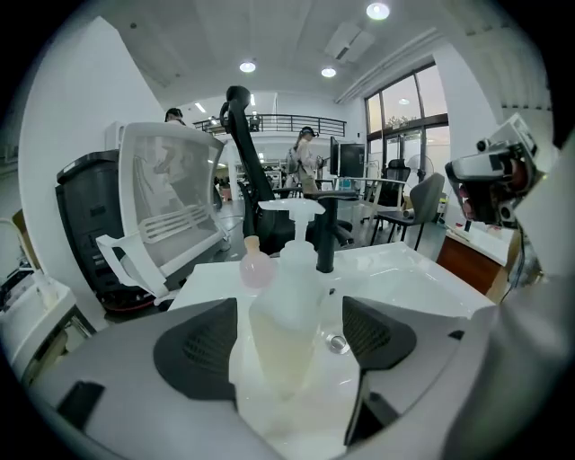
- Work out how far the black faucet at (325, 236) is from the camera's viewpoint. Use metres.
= 0.300
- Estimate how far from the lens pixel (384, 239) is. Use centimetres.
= 165.6
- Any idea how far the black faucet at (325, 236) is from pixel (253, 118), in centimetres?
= 668.0
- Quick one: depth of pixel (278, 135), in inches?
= 192.7
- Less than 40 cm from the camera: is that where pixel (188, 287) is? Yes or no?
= Yes.
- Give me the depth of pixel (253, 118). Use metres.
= 4.627
